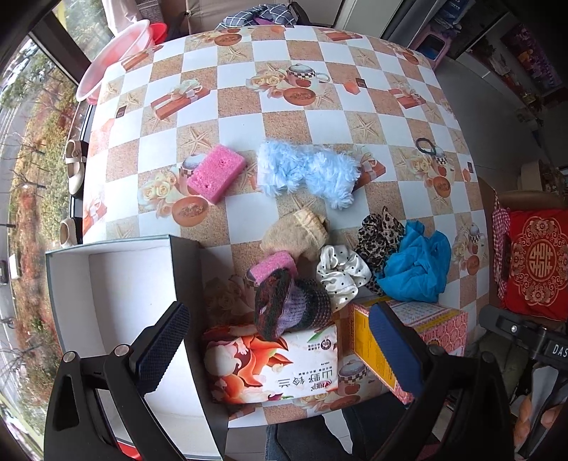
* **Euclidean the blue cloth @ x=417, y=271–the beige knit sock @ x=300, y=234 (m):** 0.135
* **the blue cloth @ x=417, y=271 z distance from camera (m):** 0.197
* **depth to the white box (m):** 0.250
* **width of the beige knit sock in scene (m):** 0.064
